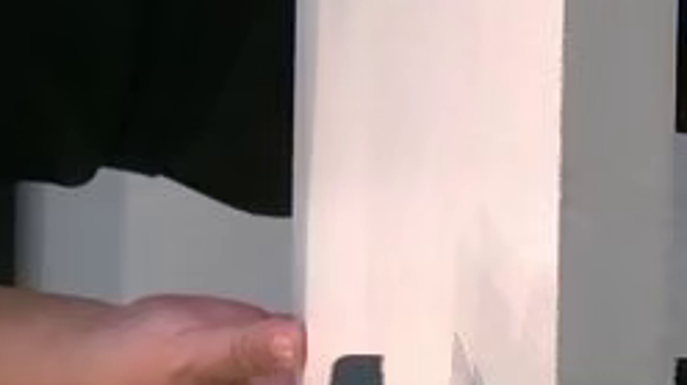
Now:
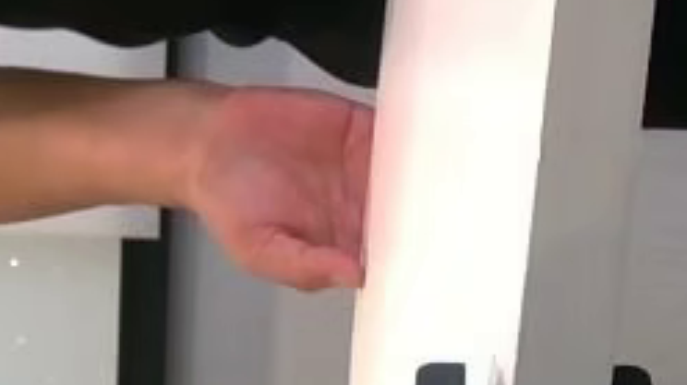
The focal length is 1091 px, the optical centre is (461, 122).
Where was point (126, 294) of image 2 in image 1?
out of view
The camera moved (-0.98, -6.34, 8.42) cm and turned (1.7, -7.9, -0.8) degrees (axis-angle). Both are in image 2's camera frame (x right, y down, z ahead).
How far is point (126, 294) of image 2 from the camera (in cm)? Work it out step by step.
Match in image 1: out of view, so can't triangulate
Depth by eye ~ 123.9 cm
